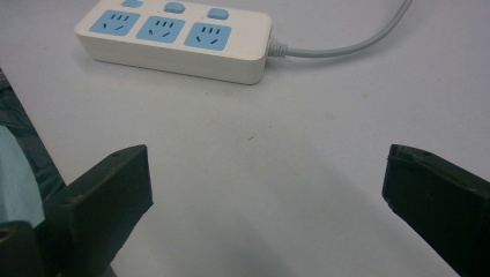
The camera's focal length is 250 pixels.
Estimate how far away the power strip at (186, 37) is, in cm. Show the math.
Actual size: about 16.3 cm
Edge pixels: (81, 21), (267, 50)
Size in the image = sqrt((267 - 81)^2 + (50 - 21)^2) = 188 px
Distance from the camera = focal length * actual size / size in the image = 250 * 16.3 / 188 = 21.7 cm
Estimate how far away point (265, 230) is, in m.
0.151
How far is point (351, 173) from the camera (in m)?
0.175
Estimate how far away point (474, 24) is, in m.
0.291
